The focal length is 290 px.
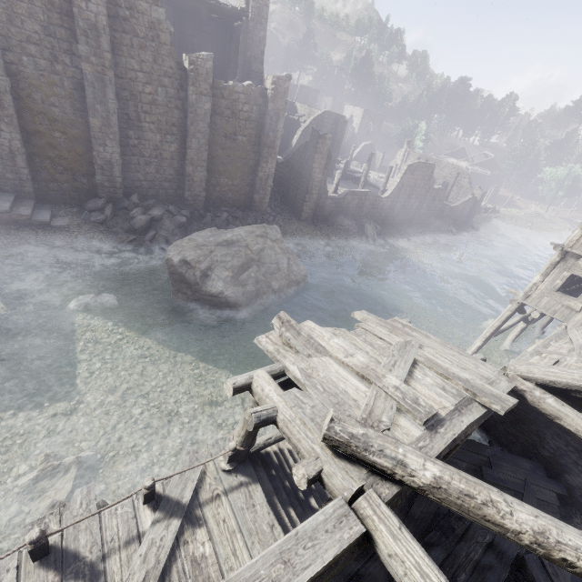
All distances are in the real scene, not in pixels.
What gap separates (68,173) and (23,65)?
4846 millimetres

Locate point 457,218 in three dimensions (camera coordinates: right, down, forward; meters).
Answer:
(23.30, -10.09, 40.62)

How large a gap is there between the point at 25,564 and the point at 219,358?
8.01 m

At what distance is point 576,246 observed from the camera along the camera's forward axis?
12.1 m

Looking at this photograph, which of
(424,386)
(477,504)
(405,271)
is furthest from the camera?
(405,271)

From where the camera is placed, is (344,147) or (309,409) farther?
(344,147)

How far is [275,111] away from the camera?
1936 cm

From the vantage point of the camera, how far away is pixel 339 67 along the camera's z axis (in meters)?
76.8

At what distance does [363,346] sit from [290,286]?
11230 mm

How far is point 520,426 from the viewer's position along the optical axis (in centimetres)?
1038

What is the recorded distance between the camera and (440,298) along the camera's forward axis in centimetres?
2297

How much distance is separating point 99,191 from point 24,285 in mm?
7435

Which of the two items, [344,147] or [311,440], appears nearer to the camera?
[311,440]

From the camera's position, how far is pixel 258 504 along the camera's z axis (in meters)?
5.78

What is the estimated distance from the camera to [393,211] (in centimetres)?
3247

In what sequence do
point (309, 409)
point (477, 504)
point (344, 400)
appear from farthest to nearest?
point (344, 400) > point (309, 409) > point (477, 504)

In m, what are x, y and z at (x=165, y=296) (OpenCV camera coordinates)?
(-6.31, 0.25, 14.69)

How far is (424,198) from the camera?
3412 centimetres

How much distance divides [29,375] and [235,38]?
26.4m

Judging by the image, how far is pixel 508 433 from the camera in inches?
423

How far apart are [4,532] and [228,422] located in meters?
5.52

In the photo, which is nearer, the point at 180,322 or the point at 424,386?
the point at 424,386

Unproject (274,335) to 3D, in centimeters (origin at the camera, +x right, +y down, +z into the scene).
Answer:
(-36, 94, 622)
